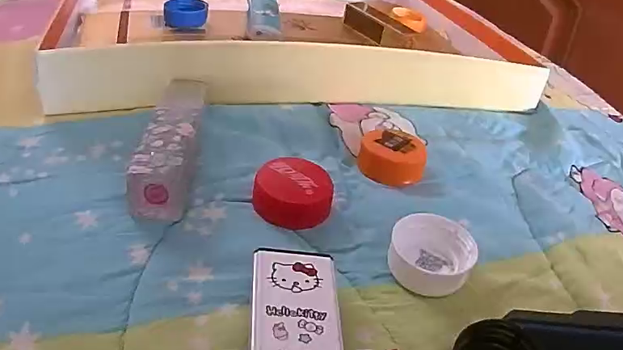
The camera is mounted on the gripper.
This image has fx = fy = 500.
**Scanning the picture right to left like Arabic text, which would you reach first, the orange cap located at (391, 157) or the red cap located at (292, 193)?**
the orange cap

**Suppose a coordinate system puts the orange cap located at (391, 157) at a higher x than the red cap located at (292, 193). Toward which image side, left or right, does x increase?**
right

